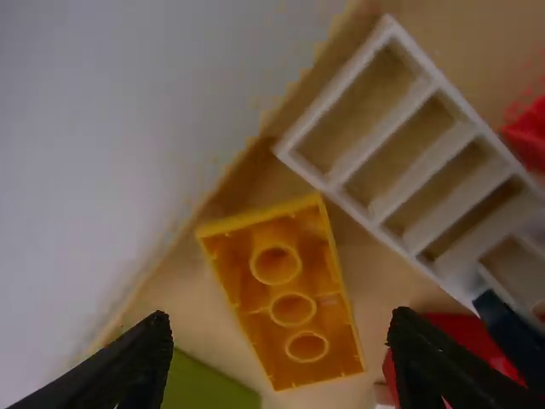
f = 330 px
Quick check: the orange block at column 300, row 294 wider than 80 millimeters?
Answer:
no
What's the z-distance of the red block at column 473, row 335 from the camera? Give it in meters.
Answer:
The depth is 0.124 meters.
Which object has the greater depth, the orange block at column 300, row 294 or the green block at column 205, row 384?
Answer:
The green block, by depth.
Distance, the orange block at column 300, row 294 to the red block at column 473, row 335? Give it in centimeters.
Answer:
About 7.7 centimeters, straight-line.
